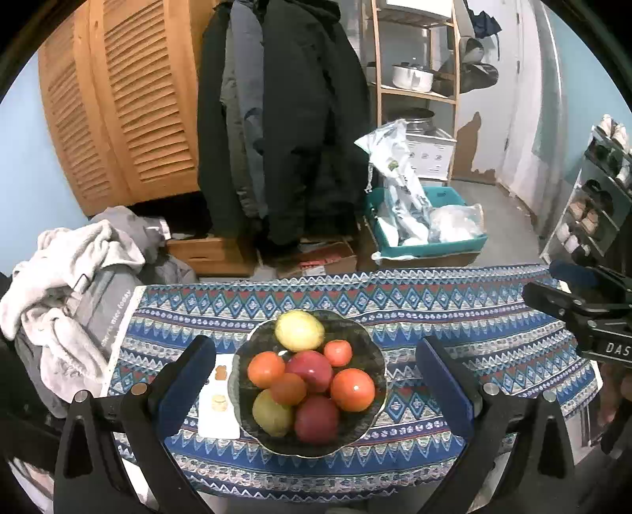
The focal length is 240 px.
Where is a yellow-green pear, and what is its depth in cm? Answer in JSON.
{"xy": [300, 330], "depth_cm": 36.3}
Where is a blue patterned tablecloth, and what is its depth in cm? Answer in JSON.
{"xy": [493, 336], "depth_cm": 38.6}
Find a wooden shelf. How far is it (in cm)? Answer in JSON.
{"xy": [414, 93], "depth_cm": 59.7}
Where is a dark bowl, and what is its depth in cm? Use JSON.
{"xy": [367, 339], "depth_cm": 36.1}
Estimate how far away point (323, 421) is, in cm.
26.9
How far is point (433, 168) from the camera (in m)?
0.74
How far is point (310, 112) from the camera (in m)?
0.47
